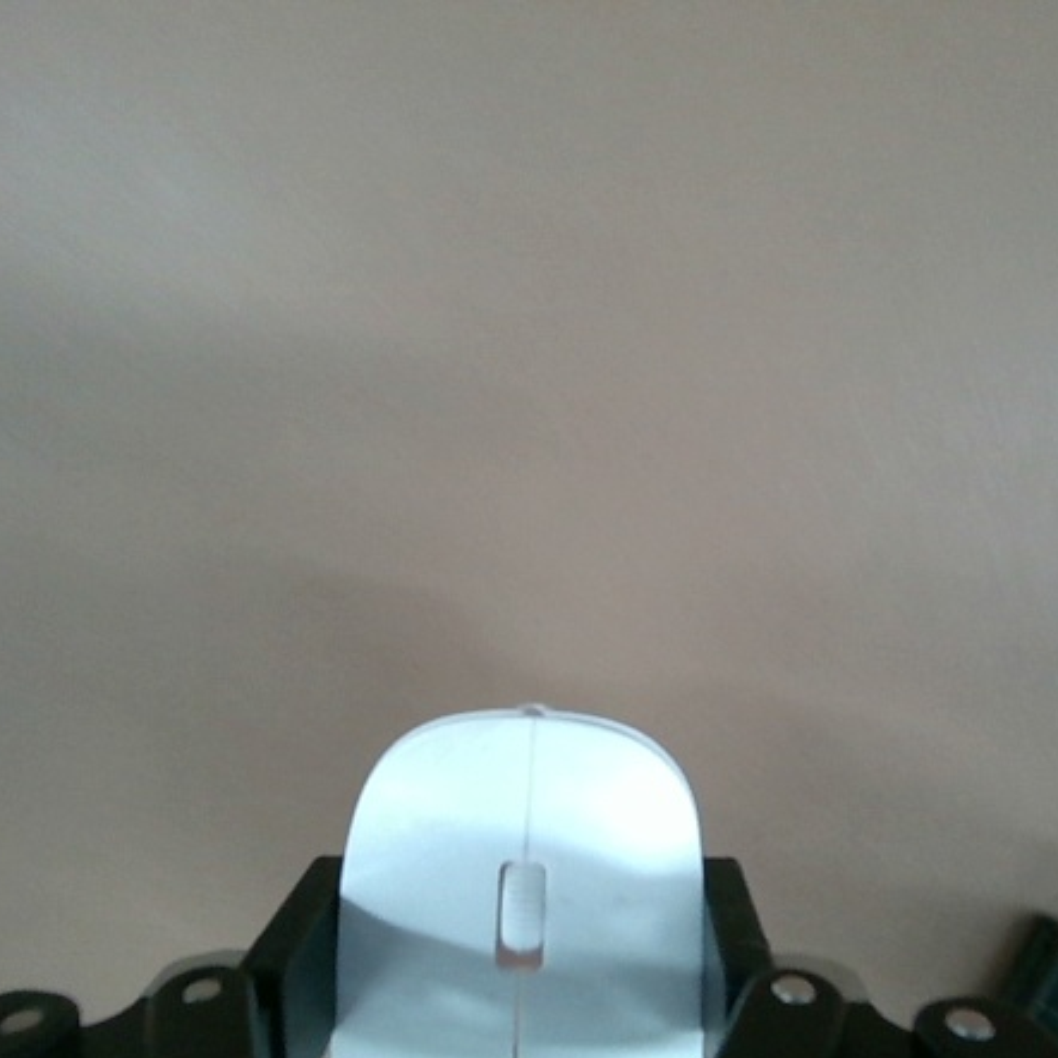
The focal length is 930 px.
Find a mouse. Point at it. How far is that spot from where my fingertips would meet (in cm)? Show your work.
Where the fingertips would meet: at (523, 935), depth ≈ 16.4 cm
Mouse: at (523, 920), depth ≈ 14.3 cm
Ahead = object depth - fingertip depth = 14.3 - 16.4 = -2.1 cm
Right of the fingertips ≈ 0.1 cm
Down from the fingertips ≈ -1.0 cm
Straight-line distance = sqrt(ahead^2 + right^2 + down^2) = sqrt((-2.1)^2 + 0.1^2 + (-1.0)^2) = 2.3 cm
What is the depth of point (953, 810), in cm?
24.5
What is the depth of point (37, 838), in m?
0.262
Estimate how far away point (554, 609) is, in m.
0.242
